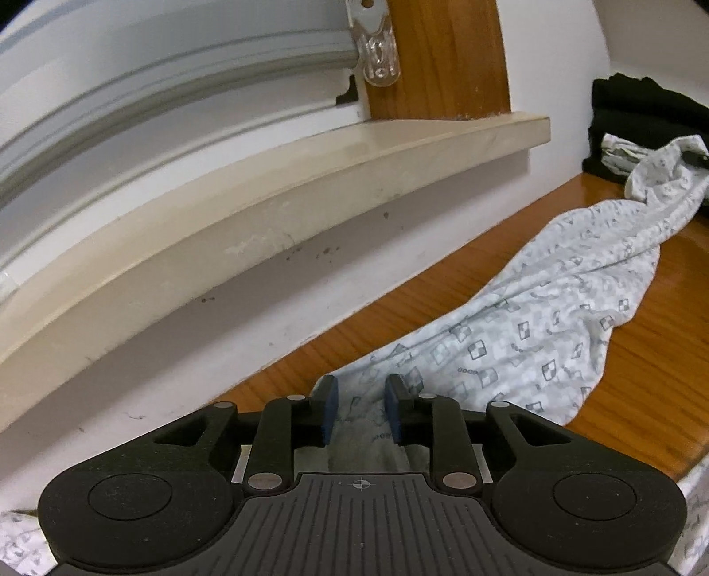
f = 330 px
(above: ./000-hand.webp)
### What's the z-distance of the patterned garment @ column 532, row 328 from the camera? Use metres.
0.166

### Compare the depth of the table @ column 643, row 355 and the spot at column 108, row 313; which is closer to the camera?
spot at column 108, row 313

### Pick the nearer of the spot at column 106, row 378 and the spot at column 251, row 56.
spot at column 106, row 378

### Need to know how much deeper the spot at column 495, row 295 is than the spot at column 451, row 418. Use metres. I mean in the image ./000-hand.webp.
0.098

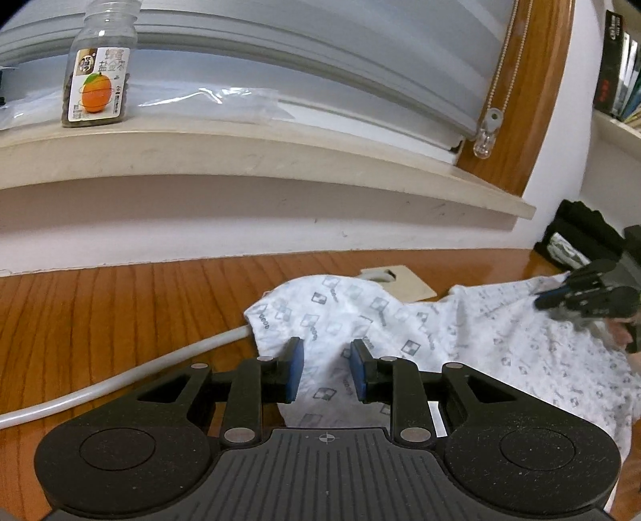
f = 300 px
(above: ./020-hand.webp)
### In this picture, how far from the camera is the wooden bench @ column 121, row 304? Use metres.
0.168

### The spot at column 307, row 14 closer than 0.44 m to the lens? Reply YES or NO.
YES.

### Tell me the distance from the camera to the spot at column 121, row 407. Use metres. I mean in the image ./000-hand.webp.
0.148

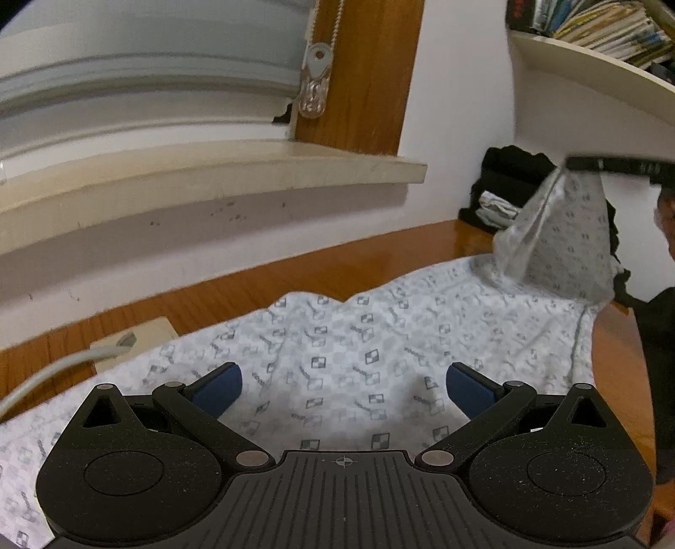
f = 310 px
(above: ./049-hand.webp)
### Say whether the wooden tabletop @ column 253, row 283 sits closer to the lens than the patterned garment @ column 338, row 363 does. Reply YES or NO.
NO.

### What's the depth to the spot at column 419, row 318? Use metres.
0.252

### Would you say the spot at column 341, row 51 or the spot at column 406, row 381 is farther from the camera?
spot at column 341, row 51

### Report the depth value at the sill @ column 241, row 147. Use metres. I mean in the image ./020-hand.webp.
0.165

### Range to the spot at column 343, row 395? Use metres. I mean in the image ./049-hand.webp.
0.168

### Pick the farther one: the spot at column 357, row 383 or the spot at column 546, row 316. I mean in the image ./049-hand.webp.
spot at column 546, row 316

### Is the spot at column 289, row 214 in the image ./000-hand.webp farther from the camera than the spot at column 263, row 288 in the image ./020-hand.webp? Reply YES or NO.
NO.

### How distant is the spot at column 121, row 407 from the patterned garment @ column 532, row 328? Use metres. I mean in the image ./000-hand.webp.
0.239

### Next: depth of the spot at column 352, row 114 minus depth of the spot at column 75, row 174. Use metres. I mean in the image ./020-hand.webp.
0.207

